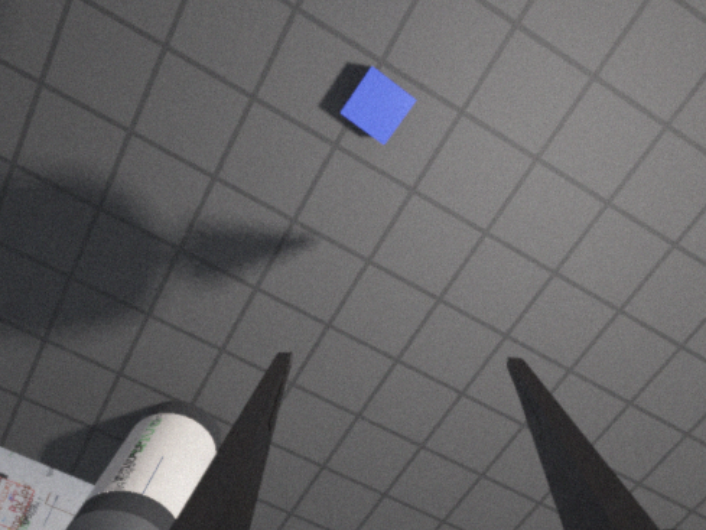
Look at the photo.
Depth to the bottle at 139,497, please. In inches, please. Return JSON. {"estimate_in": 12.6}
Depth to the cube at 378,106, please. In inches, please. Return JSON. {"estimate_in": 11.1}
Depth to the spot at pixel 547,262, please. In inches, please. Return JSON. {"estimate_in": 13.6}
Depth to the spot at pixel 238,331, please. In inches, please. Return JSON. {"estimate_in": 14.9}
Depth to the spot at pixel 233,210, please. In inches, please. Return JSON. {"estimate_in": 13.5}
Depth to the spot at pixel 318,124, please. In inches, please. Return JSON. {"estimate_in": 12.5}
